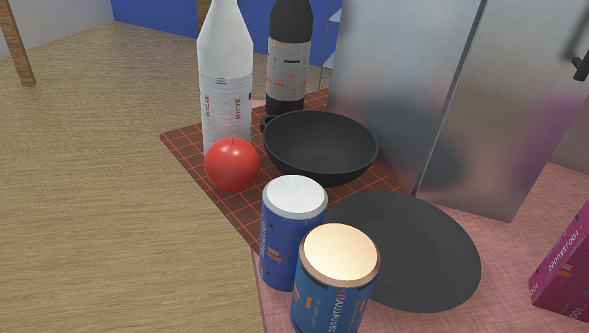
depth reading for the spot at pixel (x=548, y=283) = 422 millimeters
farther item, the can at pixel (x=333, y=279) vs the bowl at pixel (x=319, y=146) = the bowl
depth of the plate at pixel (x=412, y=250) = 490 millimeters
